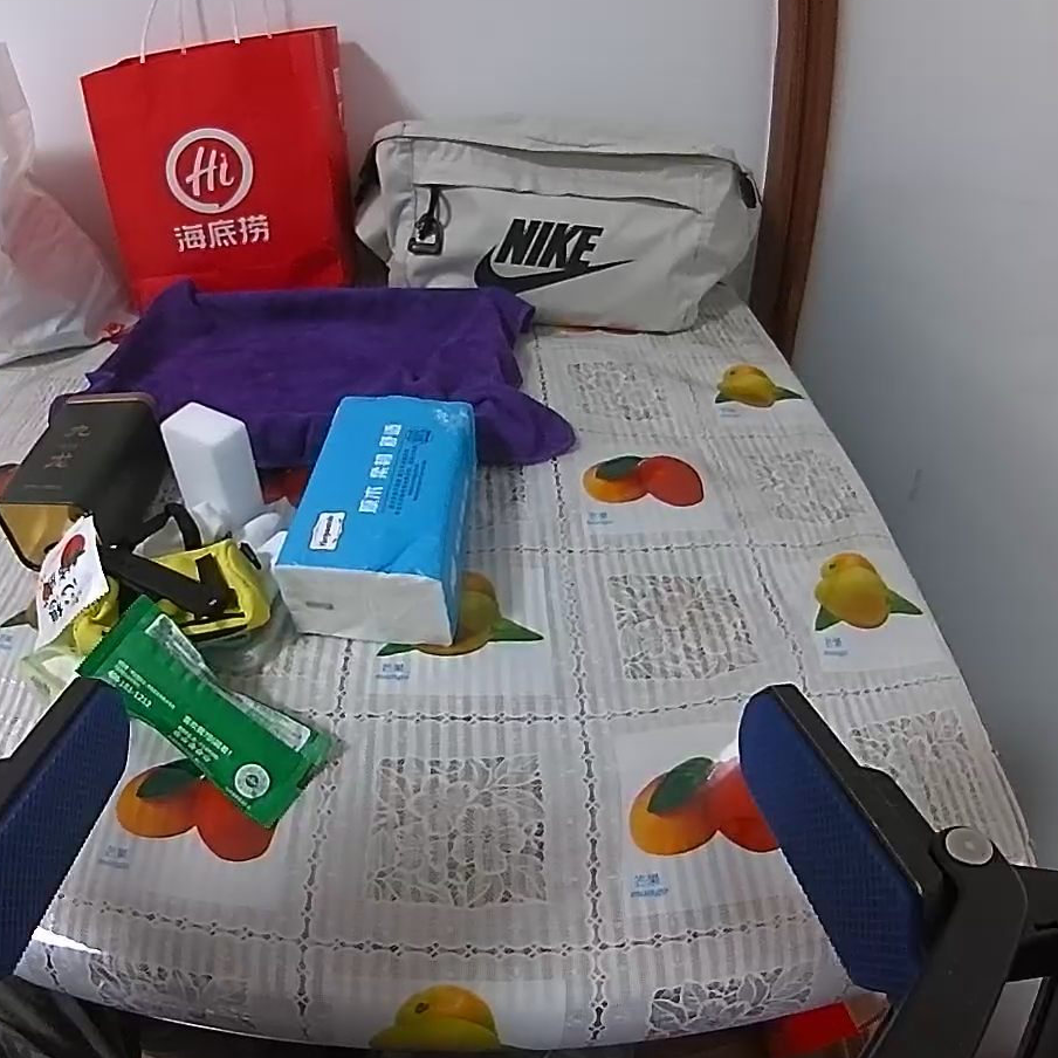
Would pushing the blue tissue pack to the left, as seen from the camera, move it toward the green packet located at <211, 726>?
yes
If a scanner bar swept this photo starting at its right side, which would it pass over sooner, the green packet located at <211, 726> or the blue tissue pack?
the blue tissue pack
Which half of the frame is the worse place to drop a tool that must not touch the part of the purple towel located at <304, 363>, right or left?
left
